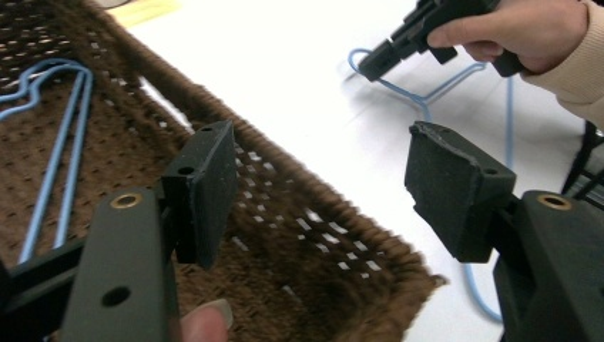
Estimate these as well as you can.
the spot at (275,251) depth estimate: 19.6 cm.
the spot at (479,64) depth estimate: 42.0 cm.
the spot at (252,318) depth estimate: 20.2 cm.
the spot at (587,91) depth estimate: 26.6 cm.
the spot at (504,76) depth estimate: 30.4 cm.
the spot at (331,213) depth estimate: 13.0 cm.
